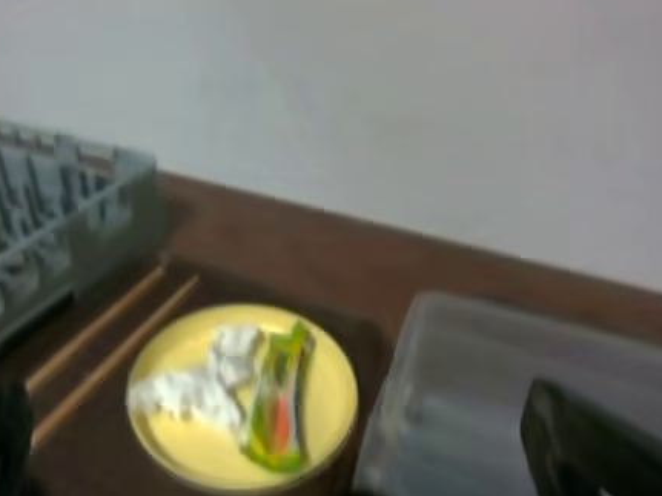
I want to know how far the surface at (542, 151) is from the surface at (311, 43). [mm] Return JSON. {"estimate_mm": 284}
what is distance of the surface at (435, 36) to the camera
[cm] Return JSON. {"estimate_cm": 53.5}
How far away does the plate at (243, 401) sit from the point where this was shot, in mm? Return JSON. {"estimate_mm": 404}
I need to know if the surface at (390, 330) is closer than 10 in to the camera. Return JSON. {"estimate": false}
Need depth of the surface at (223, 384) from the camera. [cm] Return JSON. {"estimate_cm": 39.8}
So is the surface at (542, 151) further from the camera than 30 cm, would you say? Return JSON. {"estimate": true}
